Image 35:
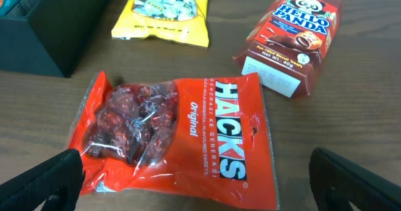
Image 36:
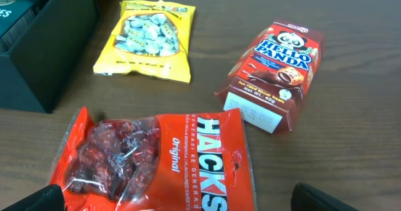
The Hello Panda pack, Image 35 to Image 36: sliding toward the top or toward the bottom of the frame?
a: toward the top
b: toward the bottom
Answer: b
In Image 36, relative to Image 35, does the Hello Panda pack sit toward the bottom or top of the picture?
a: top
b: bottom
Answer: b
